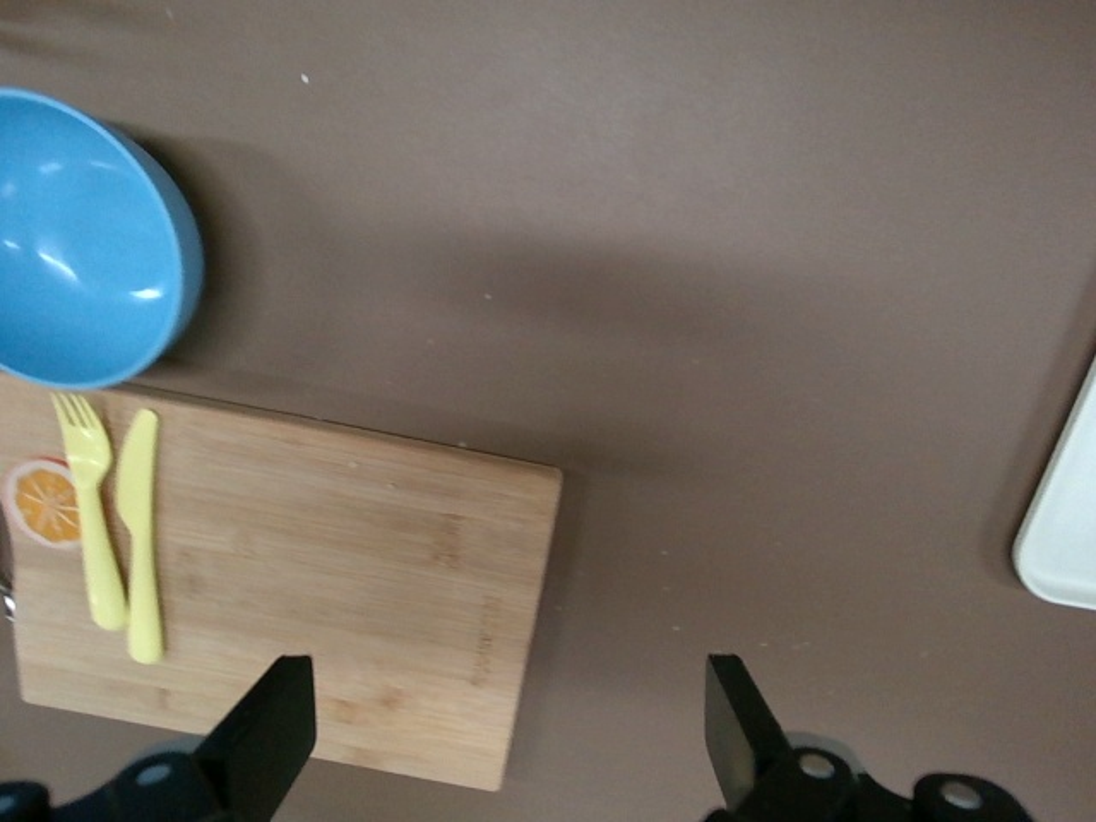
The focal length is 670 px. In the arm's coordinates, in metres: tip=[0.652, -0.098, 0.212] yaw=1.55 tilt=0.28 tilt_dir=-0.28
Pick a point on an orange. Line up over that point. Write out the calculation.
Orange: at (40, 492)
Going straight down, the gripper lands at: (561, 392)
Offset right in the picture ≈ -0.307 m
Offset up in the picture ≈ -0.054 m
Picture right, in the arm's axes = (cos(yaw), sin(yaw)) = (cos(1.55), sin(1.55)) = (0.021, 1.000)
Picture up, in the arm's axes = (-sin(yaw), cos(yaw)) = (-1.000, 0.021)
Move = offset right × picture right + offset up × picture up = -0.307 × (0.021, 1.000) + (-0.054) × (-1.000, 0.021) = (0.048, -0.308) m
Target = tip + move = (0.652, -0.098) + (0.048, -0.308) = (0.700, -0.406) m
Distance to move = √(0.048² + (-0.308)²) = 0.312 m
Lined up before moving (within 0.02 m)? 0.312 ≥ 0.02, so no
